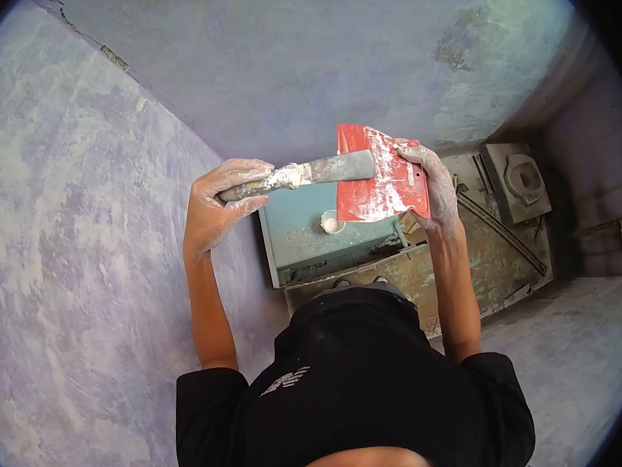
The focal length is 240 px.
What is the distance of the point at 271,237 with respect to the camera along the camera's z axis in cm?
100.1

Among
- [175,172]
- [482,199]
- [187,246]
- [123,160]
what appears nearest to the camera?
[187,246]

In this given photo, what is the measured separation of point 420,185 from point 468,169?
5.413 ft

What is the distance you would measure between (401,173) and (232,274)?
0.727 metres

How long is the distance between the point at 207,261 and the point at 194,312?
0.096 meters

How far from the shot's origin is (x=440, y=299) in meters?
0.339

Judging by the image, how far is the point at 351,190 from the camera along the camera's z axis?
25.3 cm

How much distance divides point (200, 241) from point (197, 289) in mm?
87

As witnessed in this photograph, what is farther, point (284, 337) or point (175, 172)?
point (175, 172)

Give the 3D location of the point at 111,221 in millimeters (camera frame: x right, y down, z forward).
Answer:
(-375, -28, 334)

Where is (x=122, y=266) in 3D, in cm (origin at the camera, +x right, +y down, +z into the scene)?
(-35.2, 5.8, 34.2)

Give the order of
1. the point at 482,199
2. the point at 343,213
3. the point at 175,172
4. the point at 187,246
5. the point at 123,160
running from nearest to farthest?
the point at 343,213, the point at 187,246, the point at 123,160, the point at 175,172, the point at 482,199

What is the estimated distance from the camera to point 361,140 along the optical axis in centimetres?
26.6

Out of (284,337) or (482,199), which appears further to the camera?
(482,199)

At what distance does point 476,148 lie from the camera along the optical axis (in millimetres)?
1362

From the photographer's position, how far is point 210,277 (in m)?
0.321

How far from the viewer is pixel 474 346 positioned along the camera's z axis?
301 mm

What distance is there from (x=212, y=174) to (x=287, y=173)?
3.51 inches

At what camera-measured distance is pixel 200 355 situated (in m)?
0.347

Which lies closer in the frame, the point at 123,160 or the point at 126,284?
the point at 126,284

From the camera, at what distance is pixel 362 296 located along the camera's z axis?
20.65 inches

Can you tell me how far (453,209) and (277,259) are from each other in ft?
2.619

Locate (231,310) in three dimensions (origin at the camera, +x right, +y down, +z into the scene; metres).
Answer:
(-0.267, 0.259, 0.747)
